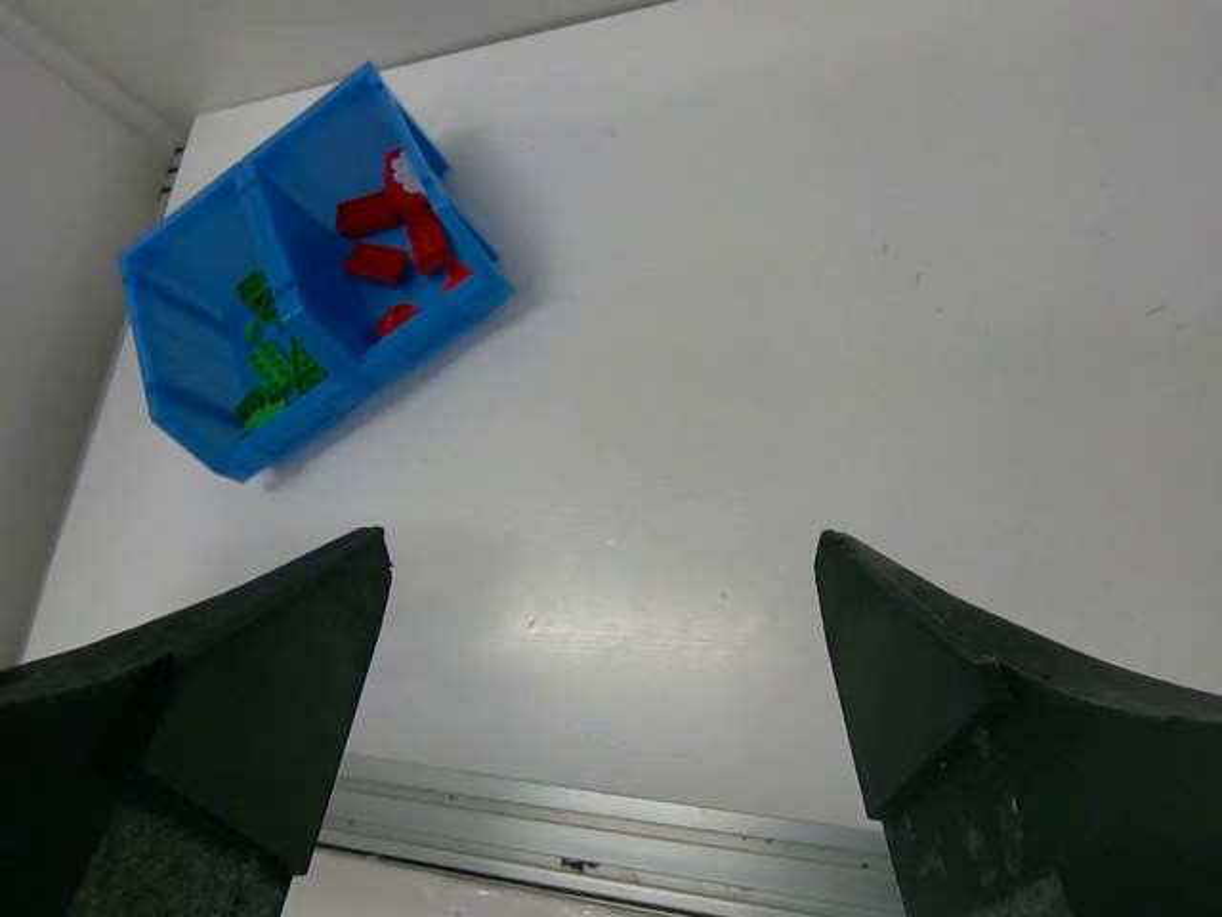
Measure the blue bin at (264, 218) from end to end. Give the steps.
Actual span ≈ 30.7 cm
Endpoints: (147, 398), (440, 178)
Span in pixels = √((440 − 147)² + (398 − 178)²) = 366 px
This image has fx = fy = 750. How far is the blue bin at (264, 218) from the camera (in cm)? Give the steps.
Distance = focal length × actual span / span in pixels = 750 × 30.7 / 366 = 62.9 cm
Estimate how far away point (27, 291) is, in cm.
80.4
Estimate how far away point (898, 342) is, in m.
0.53
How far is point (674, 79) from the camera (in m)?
0.68
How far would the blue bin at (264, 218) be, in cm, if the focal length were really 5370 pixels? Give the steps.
Distance = focal length × actual span / span in pixels = 5370 × 30.7 / 366 = 450.4 cm
